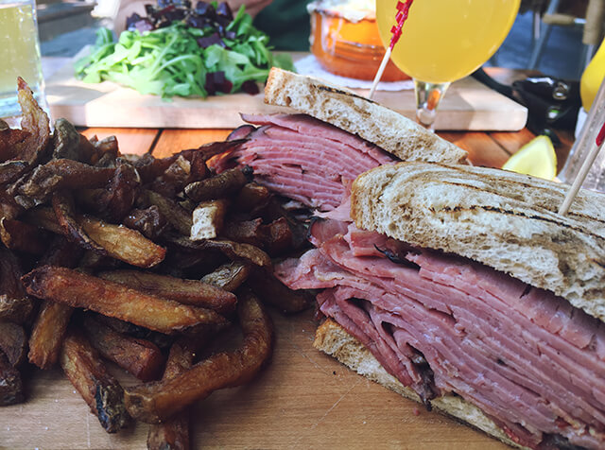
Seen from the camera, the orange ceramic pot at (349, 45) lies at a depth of 48.7 cm.
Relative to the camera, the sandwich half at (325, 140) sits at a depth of 34.2 cm.
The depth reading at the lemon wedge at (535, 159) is 38.4 cm.
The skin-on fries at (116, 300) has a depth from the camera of 24.6 cm.
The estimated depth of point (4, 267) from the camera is 25.6 cm.
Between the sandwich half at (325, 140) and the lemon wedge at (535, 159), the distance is 12.6 cm.
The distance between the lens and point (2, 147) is 26.5 cm.
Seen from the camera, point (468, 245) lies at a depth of 24.4 cm.
